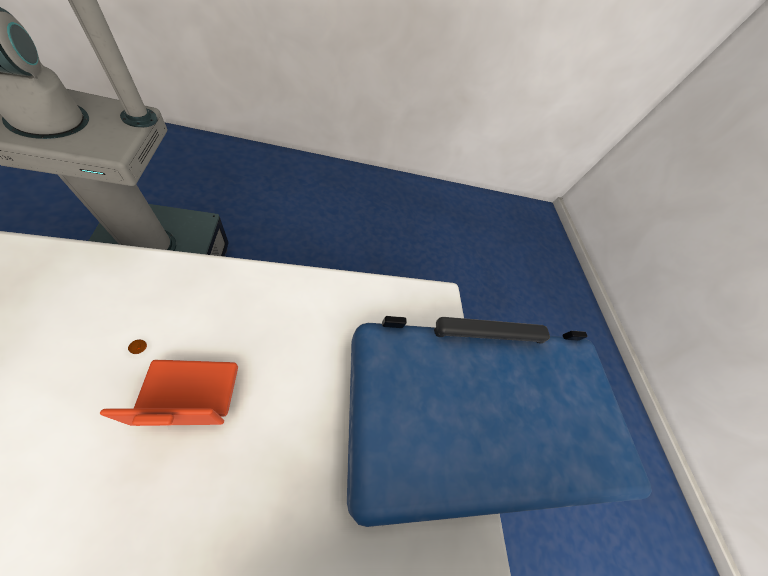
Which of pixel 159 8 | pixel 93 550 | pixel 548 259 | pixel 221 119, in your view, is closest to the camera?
pixel 93 550

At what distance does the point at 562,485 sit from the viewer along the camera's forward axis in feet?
2.194

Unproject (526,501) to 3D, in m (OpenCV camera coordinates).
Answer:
(0.322, 0.483, 0.635)

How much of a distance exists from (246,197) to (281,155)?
52.7 cm

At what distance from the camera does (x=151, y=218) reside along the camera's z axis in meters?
1.137

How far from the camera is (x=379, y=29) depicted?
1646 mm

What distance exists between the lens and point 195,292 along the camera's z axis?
2.582 ft

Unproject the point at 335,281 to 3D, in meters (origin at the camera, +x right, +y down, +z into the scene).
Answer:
(-0.159, -0.021, 0.918)

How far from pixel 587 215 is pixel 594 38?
51.47 inches

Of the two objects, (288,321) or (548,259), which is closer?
(288,321)

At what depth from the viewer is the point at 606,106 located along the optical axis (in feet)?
6.774

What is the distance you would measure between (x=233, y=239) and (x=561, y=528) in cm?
241.3

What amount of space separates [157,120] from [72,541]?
3.449 feet

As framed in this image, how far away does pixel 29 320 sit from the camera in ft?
2.162

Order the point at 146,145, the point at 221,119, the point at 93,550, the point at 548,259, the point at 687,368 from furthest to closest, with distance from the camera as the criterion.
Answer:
the point at 548,259
the point at 221,119
the point at 687,368
the point at 146,145
the point at 93,550

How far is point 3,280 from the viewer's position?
0.685 metres

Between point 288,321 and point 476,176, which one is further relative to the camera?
point 476,176

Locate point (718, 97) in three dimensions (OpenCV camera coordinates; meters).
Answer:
(2.072, -1.180, 1.739)

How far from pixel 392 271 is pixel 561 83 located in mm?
1731

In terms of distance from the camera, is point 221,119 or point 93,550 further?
point 221,119

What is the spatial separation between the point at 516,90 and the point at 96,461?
8.785ft

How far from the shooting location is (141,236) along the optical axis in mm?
1133

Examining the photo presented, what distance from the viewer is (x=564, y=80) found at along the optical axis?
190.8 centimetres
